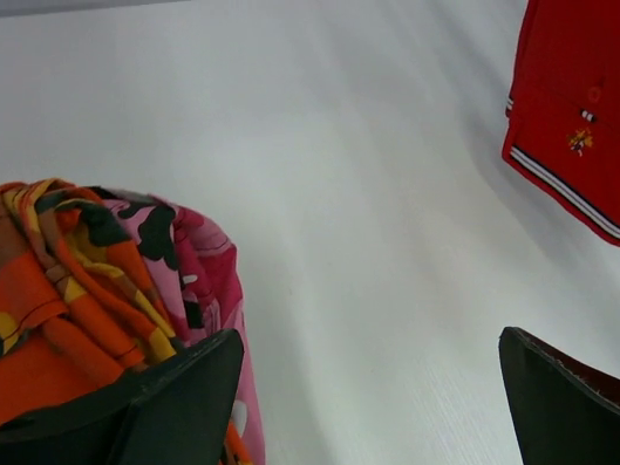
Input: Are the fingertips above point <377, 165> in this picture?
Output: No.
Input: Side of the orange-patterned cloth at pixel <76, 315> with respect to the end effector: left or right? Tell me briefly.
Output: Left for the orange-patterned cloth at pixel <76, 315>.
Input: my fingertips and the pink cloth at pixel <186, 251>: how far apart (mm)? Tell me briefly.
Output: 181 millimetres.
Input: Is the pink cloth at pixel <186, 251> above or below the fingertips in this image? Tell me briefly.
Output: The pink cloth at pixel <186, 251> appears above the fingertips in the image.
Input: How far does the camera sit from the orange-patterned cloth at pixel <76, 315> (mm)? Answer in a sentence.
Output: Its depth is about 230 millimetres.
